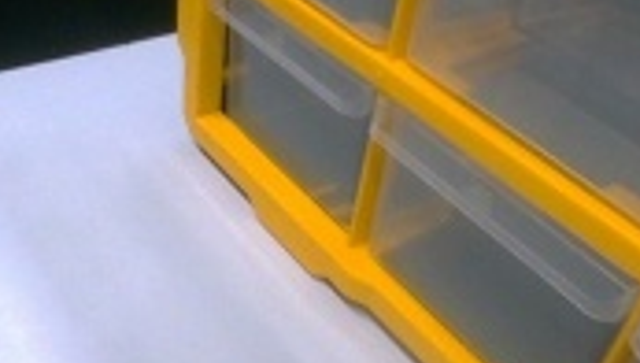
[request] What depth does the camera see the spot at pixel (423,331) at? Measure in mm.
[reply] Roughly 333 mm
[request] If I'm looking through this camera, how far away is the spot at pixel (323,194)? Measure in mm.
[reply] Roughly 378 mm
[request] how much further back is the spot at pixel (364,250) compared to the spot at pixel (615,112)
Measure in mm.
[reply] Roughly 122 mm
[request] Estimate depth: the spot at pixel (194,9). Measure in mm.
[reply] Roughly 400 mm
